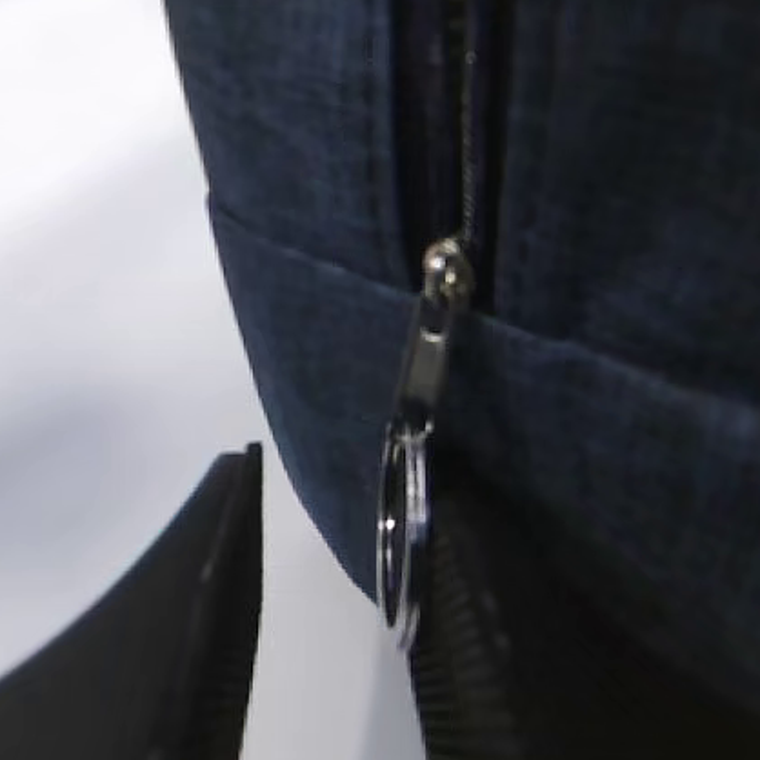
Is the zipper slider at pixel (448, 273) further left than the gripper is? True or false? false
